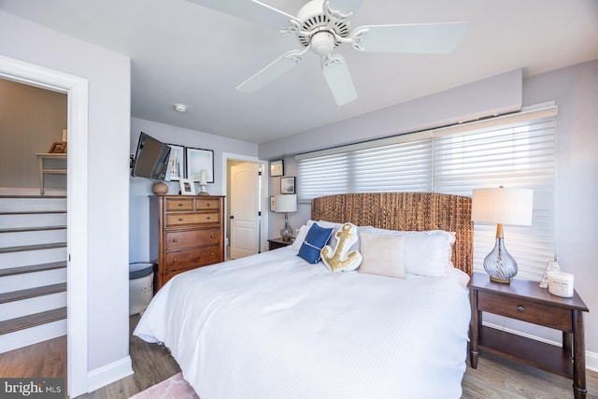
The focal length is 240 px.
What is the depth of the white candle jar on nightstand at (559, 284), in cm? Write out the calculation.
Edges: (560, 271), (560, 297)
True size ≈ 18.2 cm
Apparent size = 297 − 271 = 26 px
Depth = focal length × true size / apparent size = 240 × 18.2 / 26 = 168.0 cm
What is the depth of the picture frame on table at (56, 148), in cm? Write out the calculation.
Edges: (50, 148), (66, 148)
True size ≈ 22.5 cm
Apparent size = 66 − 50 = 16 px
Depth = focal length × true size / apparent size = 240 × 22.5 / 16 = 337.5 cm
